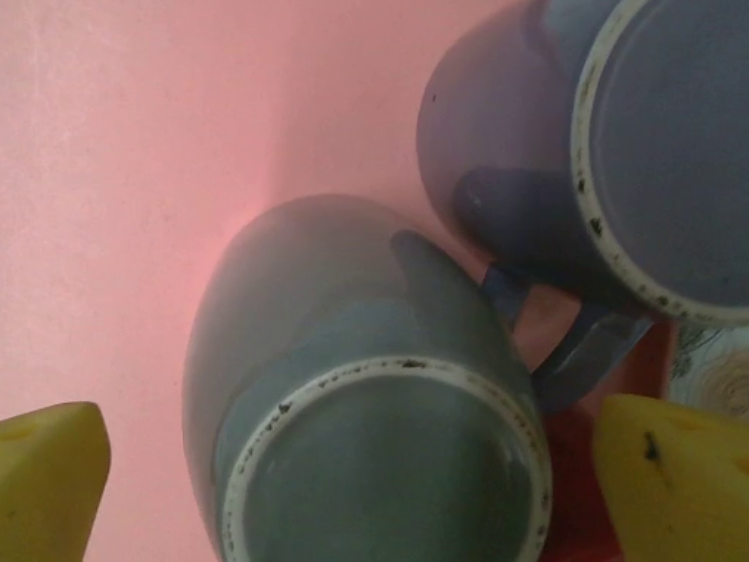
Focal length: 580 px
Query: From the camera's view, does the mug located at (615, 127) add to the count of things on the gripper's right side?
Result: yes
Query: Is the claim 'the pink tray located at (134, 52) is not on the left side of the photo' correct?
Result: no
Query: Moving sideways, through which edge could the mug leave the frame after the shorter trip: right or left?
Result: right
